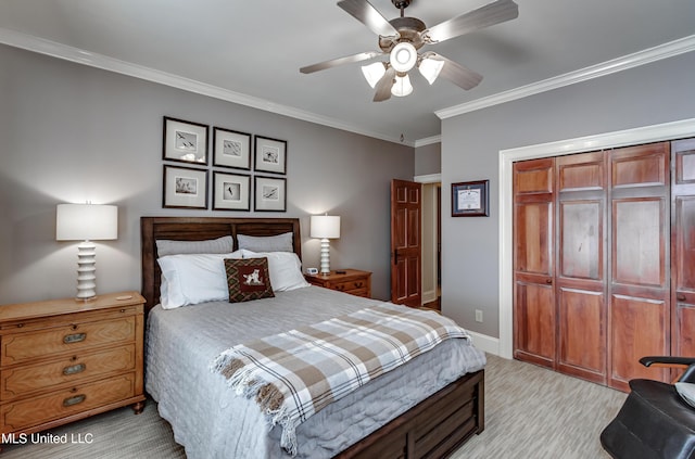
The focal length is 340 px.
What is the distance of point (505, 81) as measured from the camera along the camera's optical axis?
3.15 m

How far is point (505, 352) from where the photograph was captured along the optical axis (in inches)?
137

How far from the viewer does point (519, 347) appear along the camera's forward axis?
3402 millimetres

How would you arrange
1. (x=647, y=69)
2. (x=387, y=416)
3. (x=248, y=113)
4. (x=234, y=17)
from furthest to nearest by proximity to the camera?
(x=248, y=113), (x=647, y=69), (x=234, y=17), (x=387, y=416)

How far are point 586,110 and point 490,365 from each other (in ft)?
8.25

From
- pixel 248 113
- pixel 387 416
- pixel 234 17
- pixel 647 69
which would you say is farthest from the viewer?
pixel 248 113

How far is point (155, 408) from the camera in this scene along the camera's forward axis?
2535 mm

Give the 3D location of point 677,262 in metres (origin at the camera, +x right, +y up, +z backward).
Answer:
(2.49, -0.25, -2.54)

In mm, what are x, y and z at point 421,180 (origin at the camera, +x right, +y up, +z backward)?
(1199, 787, -5422)

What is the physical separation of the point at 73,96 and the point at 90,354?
197 cm

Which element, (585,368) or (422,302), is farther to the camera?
(422,302)

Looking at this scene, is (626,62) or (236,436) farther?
(626,62)

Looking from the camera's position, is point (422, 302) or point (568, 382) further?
point (422, 302)

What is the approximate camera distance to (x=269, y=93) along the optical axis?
3461 mm

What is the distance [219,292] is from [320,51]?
2075mm

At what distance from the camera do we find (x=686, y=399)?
172cm

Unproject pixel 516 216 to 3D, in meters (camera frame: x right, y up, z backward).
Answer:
(1.71, 0.13, -3.41)

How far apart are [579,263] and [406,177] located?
2.83 metres

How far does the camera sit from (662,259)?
260cm

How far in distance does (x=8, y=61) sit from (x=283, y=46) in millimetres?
1955

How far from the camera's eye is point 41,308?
7.33 ft

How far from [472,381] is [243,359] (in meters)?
1.46

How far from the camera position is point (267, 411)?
4.02 feet
